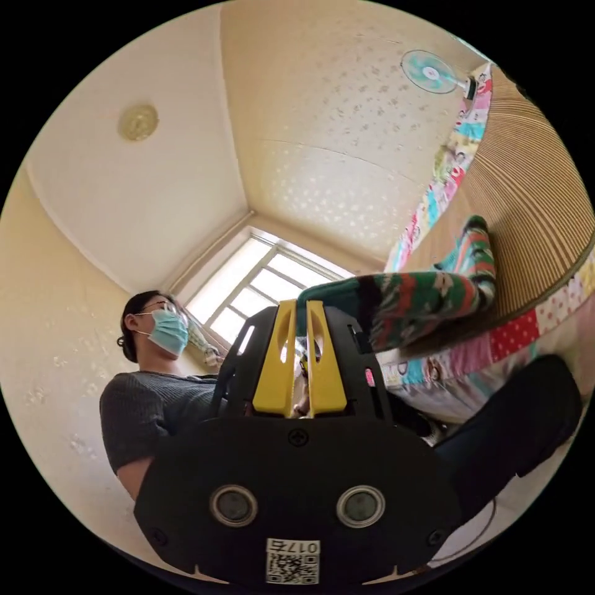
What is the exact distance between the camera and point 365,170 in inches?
58.09

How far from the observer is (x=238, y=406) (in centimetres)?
5.8

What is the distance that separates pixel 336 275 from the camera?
104.91 inches

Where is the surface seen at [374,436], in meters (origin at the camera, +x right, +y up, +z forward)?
(0.026, -0.043, 0.042)

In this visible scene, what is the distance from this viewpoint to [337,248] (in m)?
2.69

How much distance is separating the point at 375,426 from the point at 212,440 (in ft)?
0.17

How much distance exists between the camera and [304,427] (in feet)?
0.15

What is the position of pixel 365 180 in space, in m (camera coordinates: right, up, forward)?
(0.800, 1.386, 1.579)

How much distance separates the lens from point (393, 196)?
1.52 metres

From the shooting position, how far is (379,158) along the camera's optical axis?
4.133 feet

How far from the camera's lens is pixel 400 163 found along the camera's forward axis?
1170mm

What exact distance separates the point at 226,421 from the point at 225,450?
1.0 centimetres

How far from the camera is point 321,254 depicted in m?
2.70

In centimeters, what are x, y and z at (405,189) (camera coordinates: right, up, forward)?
(116.4, 118.5, 136.3)

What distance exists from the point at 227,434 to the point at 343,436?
37 millimetres
